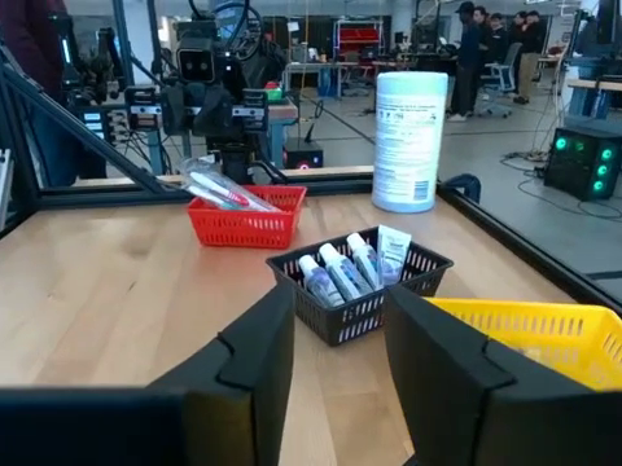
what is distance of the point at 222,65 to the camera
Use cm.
About 55.8 centimetres from the camera.

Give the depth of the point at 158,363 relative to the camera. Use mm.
The depth is 363 millimetres.

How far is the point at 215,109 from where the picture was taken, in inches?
20.8 inches, roughly.

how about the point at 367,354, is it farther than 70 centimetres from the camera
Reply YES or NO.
NO

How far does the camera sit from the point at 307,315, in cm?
I'd say 38.7 centimetres.

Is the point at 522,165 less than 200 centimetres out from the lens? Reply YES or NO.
NO

